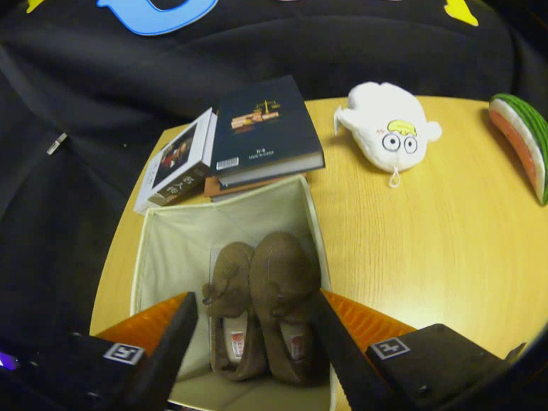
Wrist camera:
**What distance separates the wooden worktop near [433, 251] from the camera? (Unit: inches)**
Somewhere near 11.6 inches.

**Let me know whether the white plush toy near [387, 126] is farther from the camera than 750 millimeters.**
no

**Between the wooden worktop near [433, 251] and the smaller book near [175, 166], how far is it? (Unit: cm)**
Best guess: 49.1 centimeters.

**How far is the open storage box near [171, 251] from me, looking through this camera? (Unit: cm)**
It's 27.6 centimeters away.

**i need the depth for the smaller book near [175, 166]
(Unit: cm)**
It's about 42.2 centimeters away.

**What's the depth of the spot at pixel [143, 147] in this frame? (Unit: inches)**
29.8 inches from the camera.

